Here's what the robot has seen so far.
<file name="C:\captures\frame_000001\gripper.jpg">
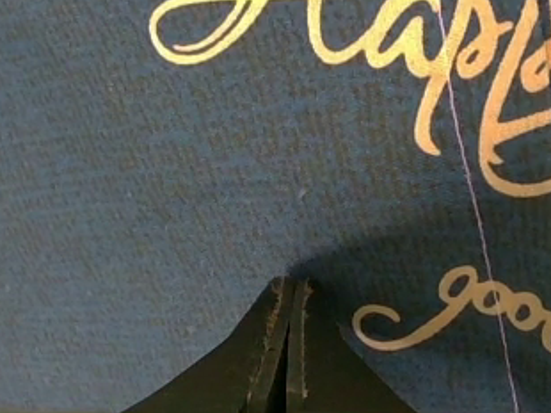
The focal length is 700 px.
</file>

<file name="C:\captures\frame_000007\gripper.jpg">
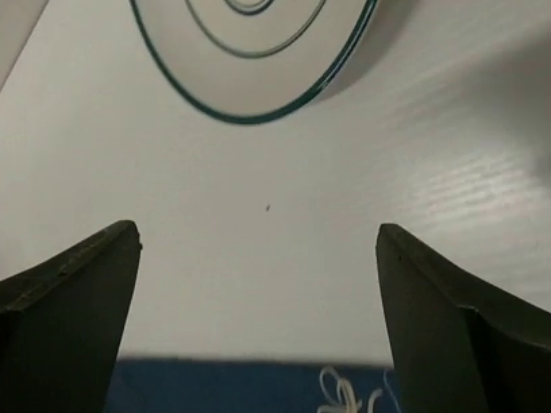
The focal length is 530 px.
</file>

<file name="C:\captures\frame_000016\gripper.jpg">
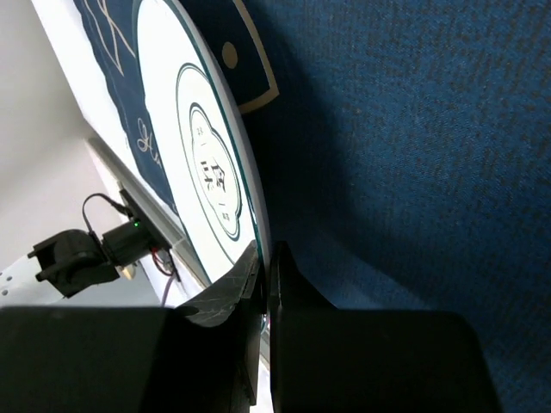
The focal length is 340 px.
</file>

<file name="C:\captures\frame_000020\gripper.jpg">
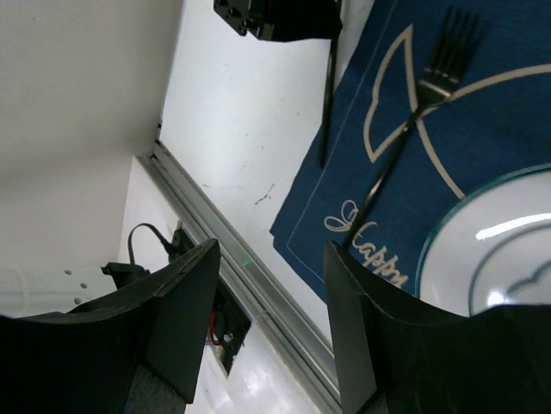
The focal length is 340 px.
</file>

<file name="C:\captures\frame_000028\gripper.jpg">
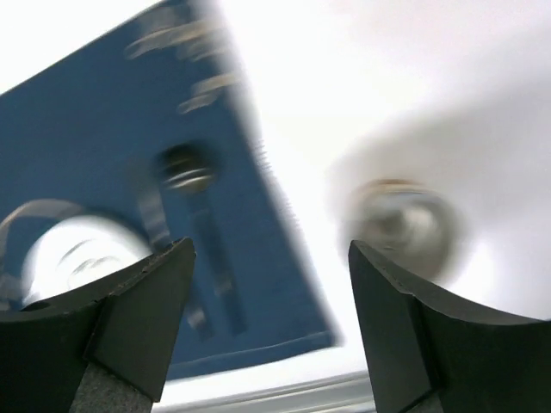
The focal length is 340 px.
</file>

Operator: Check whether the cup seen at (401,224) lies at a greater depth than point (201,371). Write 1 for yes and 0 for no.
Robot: 0
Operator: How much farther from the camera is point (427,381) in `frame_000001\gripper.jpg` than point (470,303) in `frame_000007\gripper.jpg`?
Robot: 2.1 inches
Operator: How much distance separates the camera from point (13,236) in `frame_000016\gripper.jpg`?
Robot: 27.5 inches
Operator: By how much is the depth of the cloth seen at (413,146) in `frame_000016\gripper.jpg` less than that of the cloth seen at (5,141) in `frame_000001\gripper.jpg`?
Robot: 3.0 inches
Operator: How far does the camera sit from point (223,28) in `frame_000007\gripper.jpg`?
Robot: 10.2 inches
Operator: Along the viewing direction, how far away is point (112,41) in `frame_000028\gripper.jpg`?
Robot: 12.4 inches
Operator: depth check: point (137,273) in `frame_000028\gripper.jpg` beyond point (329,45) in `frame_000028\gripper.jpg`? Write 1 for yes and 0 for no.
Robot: 0
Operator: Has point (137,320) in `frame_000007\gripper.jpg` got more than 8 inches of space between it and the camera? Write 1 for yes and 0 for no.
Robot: 1
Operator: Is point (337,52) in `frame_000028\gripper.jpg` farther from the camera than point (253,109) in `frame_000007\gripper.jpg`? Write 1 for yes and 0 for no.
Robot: 1
